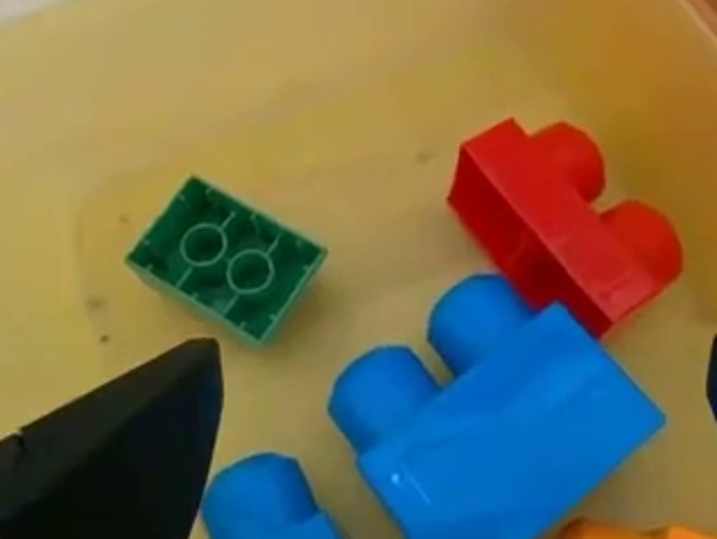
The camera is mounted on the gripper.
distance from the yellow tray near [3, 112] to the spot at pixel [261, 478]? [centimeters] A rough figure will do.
~12 centimeters
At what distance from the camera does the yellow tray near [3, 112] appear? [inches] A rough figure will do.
~8 inches
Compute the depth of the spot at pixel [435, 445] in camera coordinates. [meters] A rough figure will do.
~0.17 meters
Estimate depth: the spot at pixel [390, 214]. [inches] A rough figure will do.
~9 inches
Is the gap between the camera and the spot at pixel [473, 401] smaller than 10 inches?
yes
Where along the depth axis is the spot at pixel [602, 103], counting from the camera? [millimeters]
~222 millimeters
